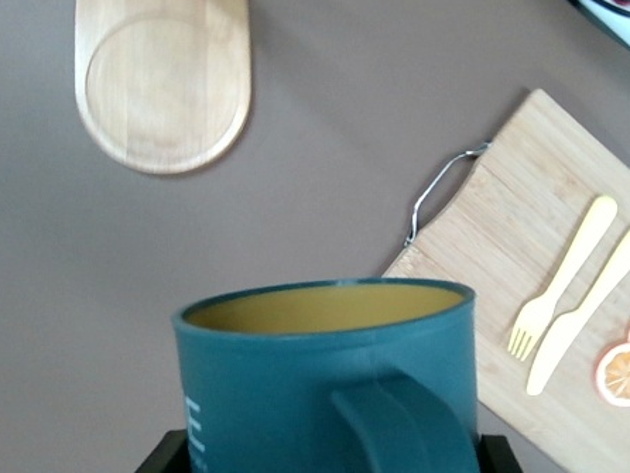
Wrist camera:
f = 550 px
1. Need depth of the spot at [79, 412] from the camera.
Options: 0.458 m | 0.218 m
0.458 m
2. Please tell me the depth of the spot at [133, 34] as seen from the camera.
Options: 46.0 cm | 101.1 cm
46.0 cm
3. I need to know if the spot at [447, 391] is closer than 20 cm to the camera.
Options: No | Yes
Yes
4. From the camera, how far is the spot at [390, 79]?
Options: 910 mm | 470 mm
470 mm
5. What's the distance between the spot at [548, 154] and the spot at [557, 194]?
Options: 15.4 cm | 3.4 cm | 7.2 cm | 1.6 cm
3.4 cm
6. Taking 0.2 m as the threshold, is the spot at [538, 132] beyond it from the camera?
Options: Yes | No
Yes
